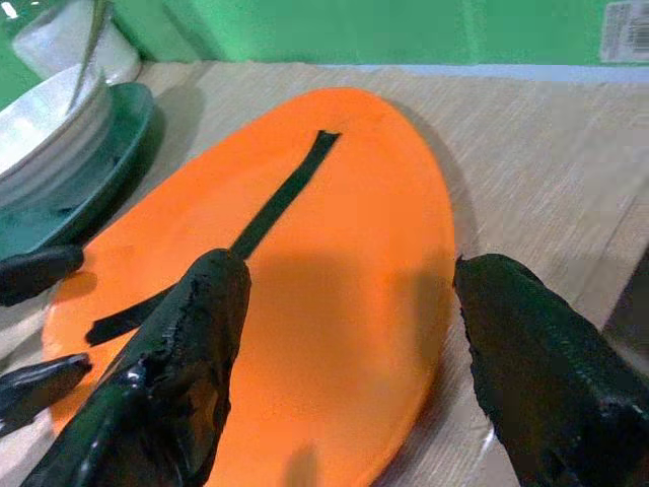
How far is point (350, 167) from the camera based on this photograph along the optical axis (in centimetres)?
22.1

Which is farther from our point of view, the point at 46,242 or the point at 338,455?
the point at 46,242

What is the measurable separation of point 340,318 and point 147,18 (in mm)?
408

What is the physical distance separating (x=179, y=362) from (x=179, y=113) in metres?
0.348

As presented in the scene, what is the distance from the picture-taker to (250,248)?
8.68 inches

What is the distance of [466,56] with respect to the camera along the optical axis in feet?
0.742

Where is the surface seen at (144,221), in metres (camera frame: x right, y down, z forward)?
(-0.118, -0.011, 0.270)

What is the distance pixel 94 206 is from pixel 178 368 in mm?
273

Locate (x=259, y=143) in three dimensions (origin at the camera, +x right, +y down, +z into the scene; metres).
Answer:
(-0.041, -0.061, 0.260)

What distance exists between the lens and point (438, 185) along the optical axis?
175 mm

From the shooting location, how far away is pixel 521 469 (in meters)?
0.073

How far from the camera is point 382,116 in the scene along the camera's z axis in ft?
0.722

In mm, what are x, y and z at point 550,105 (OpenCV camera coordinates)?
(104, -61, 187)

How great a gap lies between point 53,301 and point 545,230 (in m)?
0.271

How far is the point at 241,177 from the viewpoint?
0.262 m

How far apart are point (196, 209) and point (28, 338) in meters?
0.137

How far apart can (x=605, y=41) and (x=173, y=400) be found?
0.216 meters

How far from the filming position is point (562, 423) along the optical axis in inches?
2.39

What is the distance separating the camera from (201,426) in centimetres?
6.7

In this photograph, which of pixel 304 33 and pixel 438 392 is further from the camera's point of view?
pixel 304 33

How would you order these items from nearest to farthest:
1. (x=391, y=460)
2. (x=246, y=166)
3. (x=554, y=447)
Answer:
(x=554, y=447) → (x=391, y=460) → (x=246, y=166)

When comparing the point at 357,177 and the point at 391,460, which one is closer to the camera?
the point at 391,460

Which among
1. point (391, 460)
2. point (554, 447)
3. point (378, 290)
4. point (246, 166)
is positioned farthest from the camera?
point (246, 166)
